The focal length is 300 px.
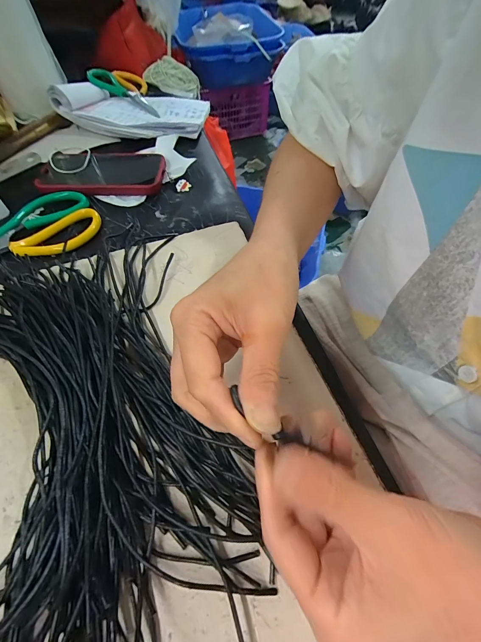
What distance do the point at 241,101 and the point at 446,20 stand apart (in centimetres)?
222.1

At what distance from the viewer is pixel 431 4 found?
0.183 metres

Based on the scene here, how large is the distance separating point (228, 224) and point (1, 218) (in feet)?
0.983

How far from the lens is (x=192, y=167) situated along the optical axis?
0.435 m

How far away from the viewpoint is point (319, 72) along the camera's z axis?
0.261 m

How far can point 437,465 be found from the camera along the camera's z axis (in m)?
0.307

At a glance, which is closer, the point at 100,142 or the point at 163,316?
the point at 163,316

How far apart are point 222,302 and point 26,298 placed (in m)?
0.209

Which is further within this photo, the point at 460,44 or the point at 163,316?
the point at 163,316

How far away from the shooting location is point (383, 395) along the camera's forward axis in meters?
0.326

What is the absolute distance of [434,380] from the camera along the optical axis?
0.247 m

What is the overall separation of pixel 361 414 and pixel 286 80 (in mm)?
344

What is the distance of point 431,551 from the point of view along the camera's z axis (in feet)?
0.359

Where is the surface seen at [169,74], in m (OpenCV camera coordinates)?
(-0.140, -0.487, 0.600)

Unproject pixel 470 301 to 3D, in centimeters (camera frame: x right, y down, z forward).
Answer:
(16.1, -1.4, 21.3)

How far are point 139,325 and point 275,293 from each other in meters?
0.148

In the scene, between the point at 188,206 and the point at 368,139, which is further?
the point at 188,206

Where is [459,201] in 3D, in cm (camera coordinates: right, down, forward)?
(14.4, -7.9, 20.0)

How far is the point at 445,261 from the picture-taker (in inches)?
8.54

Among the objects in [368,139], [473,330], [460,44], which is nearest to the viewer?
[460,44]

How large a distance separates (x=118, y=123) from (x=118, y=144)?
32 millimetres

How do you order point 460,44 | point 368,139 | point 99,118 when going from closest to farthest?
point 460,44 → point 368,139 → point 99,118

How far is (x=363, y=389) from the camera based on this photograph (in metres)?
0.339
